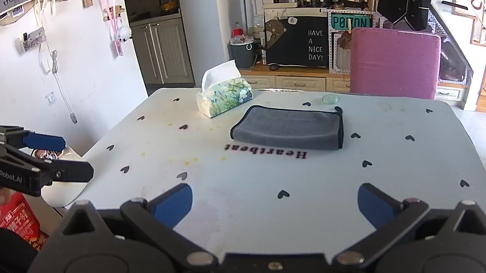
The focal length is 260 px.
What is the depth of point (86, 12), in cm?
95.2
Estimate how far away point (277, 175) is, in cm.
58.1
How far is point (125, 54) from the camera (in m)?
1.30
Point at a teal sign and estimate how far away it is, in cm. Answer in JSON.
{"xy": [339, 19], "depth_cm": 202.2}
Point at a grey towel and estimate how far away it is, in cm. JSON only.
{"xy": [267, 126], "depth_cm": 73.3}
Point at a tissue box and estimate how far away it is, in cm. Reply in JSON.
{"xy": [224, 95], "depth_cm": 82.0}
